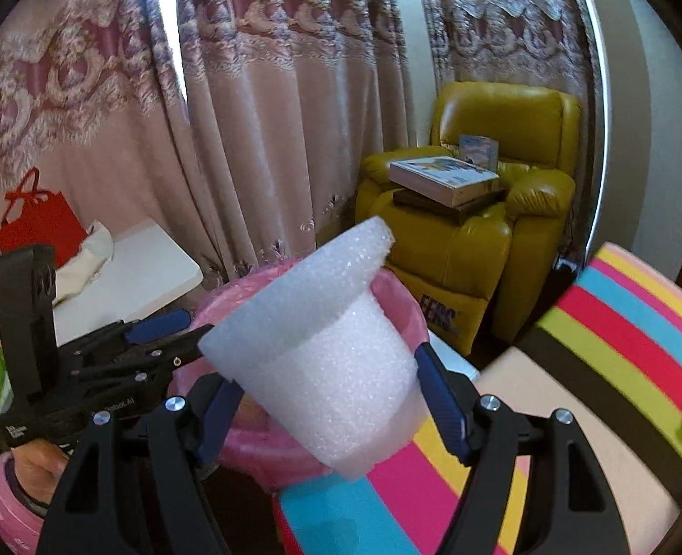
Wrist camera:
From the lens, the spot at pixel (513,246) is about 74.4 cm away.
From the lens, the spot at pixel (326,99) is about 101.2 cm away.
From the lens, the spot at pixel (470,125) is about 117.3 cm away.
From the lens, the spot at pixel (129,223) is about 76.3 cm away.
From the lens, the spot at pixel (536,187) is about 68.1 cm away.
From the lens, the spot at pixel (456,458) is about 15.5 cm away.
